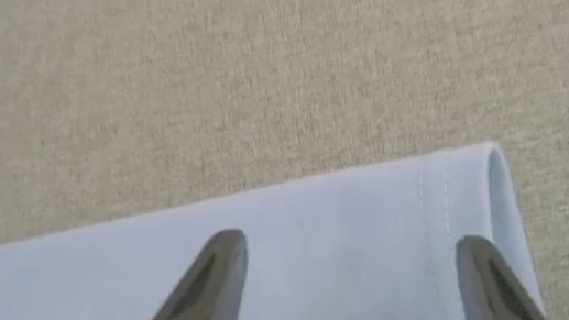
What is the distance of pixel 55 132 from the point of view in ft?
0.724

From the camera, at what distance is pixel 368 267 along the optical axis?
13.5cm

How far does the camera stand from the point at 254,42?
194mm

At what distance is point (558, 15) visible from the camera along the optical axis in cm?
15.3

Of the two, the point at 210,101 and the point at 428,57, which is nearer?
the point at 428,57

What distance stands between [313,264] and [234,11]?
4.10 inches

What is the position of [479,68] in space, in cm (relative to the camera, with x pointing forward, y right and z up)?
(15.8, 5.7, 2.7)

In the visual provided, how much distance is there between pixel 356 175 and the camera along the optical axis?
0.470 ft

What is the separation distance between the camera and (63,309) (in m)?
0.179

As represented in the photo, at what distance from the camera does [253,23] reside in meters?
0.198

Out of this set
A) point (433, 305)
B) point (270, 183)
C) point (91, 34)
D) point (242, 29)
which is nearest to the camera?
point (433, 305)

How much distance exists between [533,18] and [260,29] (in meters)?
0.090

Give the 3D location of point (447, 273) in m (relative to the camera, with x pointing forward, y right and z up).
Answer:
(0.125, 0.039, -0.027)

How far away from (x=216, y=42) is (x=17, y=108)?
0.094m

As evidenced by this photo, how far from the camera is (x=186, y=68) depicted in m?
0.203

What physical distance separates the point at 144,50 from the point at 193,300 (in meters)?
0.148

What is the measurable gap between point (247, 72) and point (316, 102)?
0.030m

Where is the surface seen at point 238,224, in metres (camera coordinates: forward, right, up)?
(0.157, -0.013, -0.019)

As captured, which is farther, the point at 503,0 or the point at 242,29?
the point at 242,29

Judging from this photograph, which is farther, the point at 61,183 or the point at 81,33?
the point at 81,33

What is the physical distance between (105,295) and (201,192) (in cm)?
4.4

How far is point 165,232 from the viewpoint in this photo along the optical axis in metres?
0.169

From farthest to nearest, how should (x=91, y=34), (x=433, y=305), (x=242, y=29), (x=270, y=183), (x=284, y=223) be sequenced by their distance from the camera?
(x=91, y=34)
(x=242, y=29)
(x=270, y=183)
(x=284, y=223)
(x=433, y=305)
